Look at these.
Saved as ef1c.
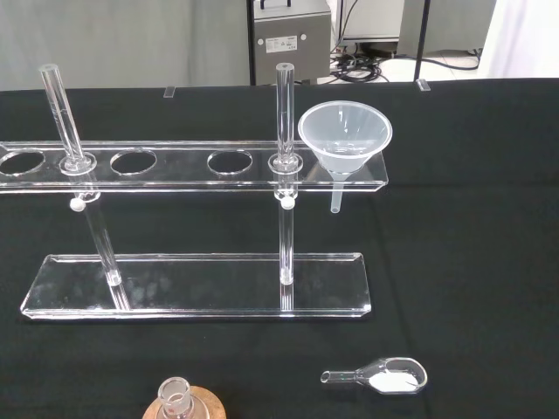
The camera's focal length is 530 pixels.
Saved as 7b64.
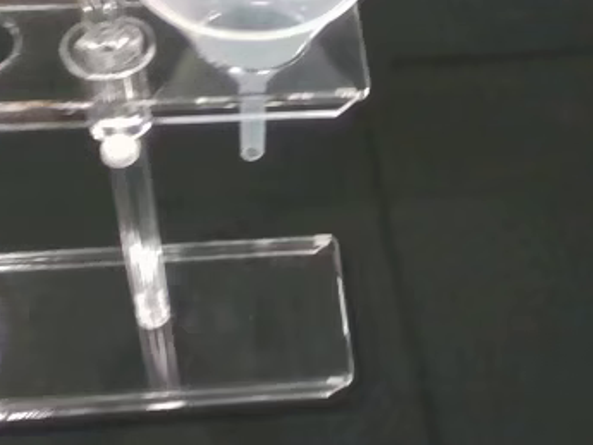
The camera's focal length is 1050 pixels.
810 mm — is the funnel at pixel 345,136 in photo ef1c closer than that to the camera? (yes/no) yes
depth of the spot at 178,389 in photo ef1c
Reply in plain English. Looks like 489 mm.
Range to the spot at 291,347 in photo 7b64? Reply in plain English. Maybe 536 mm.
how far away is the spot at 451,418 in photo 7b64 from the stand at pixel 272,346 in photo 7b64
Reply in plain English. ~96 mm
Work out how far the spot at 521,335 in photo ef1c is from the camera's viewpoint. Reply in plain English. It's about 602 mm away.
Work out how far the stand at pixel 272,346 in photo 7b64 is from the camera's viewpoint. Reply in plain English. Estimated at 536 mm.
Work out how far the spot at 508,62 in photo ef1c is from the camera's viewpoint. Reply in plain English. 1749 mm from the camera.
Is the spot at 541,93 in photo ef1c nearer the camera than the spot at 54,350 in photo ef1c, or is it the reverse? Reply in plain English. The spot at 54,350 in photo ef1c, it seems.
